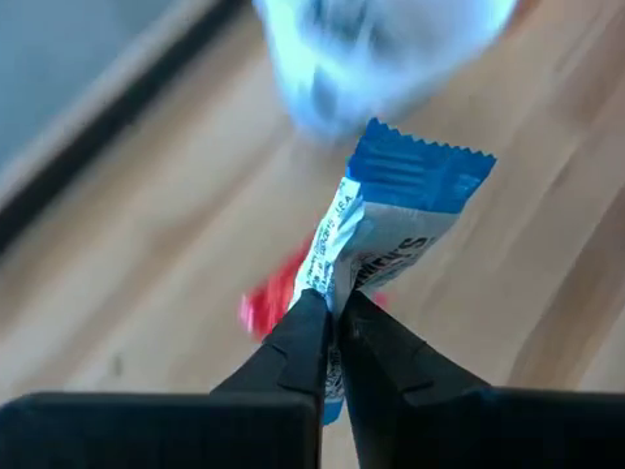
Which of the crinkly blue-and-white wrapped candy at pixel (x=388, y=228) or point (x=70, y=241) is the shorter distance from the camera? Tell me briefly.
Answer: The crinkly blue-and-white wrapped candy at pixel (x=388, y=228) is closer to the camera.
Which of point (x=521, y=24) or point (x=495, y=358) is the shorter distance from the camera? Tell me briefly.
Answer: Point (x=495, y=358) is closer to the camera.
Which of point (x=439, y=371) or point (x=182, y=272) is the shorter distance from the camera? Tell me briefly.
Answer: Point (x=439, y=371) is closer to the camera.
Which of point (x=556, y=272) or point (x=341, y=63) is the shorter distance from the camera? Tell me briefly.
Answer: Point (x=341, y=63) is closer to the camera.
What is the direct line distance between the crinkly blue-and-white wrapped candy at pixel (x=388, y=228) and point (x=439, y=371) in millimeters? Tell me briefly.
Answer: It comes to 34 millimeters.
